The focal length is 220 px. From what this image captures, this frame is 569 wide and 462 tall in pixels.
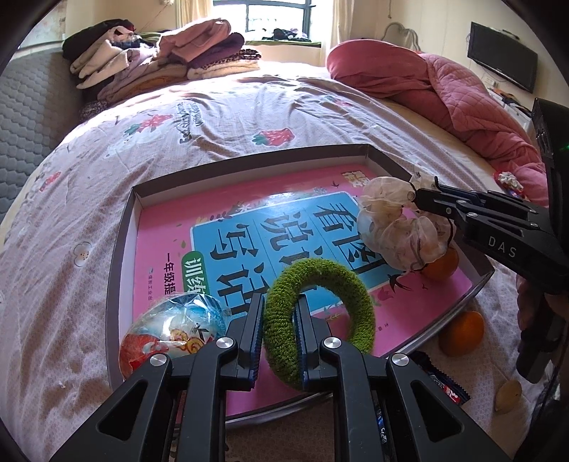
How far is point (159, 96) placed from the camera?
51.3 centimetres

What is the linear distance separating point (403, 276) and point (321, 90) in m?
0.529

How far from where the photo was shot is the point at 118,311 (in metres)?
0.118

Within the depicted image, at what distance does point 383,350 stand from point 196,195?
0.224m

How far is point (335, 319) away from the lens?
13.9 cm

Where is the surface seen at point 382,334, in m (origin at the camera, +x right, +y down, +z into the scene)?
(0.070, 0.063, 0.131)

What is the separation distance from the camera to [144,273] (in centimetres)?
15.8

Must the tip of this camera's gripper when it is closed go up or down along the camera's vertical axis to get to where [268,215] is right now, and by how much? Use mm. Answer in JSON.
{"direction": "up", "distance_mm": 61}

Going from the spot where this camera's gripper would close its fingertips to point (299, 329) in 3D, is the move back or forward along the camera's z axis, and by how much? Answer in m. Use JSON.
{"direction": "back", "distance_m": 0.041}

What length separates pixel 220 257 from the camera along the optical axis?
0.172m

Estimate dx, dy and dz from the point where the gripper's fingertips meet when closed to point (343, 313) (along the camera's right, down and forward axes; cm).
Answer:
(4.3, 1.3, 1.2)

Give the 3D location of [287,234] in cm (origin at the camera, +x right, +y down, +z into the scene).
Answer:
(0.5, -0.8, 18.8)

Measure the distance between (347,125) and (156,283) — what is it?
40.6 centimetres

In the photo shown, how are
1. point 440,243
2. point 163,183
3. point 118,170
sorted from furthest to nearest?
1. point 118,170
2. point 163,183
3. point 440,243

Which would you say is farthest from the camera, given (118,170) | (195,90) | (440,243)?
(195,90)

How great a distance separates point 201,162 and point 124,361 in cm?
26.2

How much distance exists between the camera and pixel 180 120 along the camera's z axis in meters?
0.357

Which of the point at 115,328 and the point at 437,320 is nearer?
the point at 115,328

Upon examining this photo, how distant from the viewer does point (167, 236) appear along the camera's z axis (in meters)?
0.185

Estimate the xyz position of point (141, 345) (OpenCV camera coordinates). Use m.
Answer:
(-0.063, 0.046, 0.077)

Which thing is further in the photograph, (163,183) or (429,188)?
(163,183)

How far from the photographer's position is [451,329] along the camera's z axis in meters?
0.114

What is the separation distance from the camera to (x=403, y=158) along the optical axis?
0.293m

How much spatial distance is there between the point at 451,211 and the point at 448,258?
0.130 ft

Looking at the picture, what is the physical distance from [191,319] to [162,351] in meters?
0.022

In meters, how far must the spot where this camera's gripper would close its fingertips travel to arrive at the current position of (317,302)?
0.031

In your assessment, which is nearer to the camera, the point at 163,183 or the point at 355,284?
the point at 355,284
